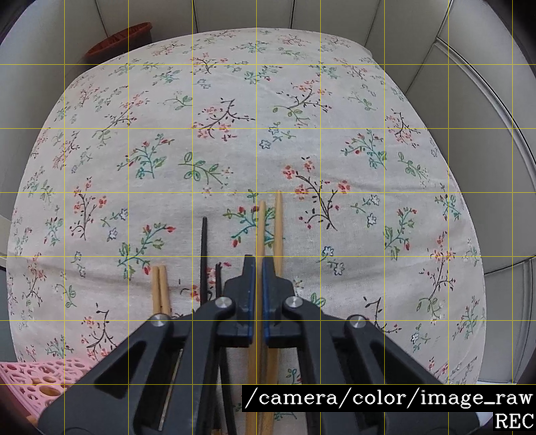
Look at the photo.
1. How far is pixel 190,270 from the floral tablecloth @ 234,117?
about 5.2 inches
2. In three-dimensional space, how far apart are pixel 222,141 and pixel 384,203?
about 5.7 inches
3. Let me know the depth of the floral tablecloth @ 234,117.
about 6.8 inches
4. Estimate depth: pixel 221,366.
about 4.1 inches
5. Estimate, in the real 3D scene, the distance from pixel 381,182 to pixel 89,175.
about 10.6 inches
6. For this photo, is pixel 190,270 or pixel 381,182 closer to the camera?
pixel 190,270
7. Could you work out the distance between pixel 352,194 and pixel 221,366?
about 6.1 inches
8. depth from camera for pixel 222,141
about 6.4 inches
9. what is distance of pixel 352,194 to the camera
about 5.9 inches
